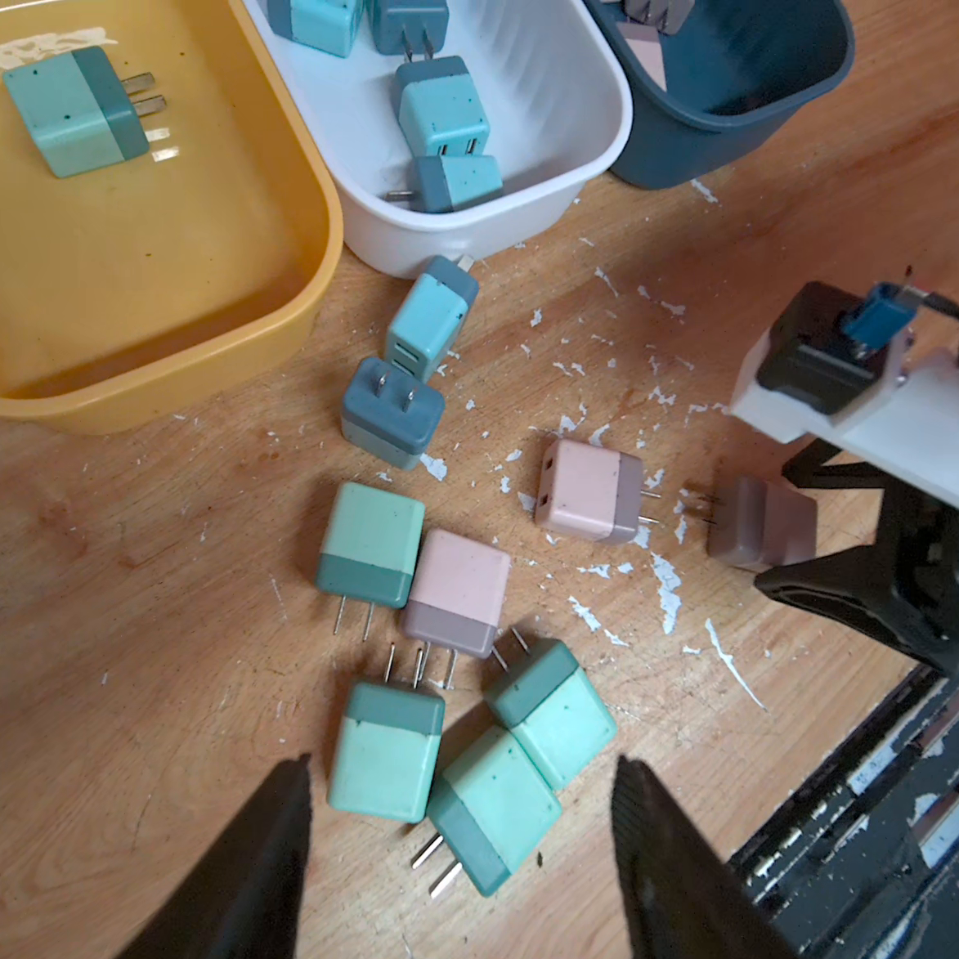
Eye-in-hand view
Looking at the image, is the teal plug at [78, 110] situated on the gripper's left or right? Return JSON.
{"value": "left"}
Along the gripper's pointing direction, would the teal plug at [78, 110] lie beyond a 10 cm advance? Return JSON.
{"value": true}
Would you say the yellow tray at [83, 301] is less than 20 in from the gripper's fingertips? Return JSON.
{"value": true}
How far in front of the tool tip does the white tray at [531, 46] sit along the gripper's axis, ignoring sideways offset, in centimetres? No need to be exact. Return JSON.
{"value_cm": 32}
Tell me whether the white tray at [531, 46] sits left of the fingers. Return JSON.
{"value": false}
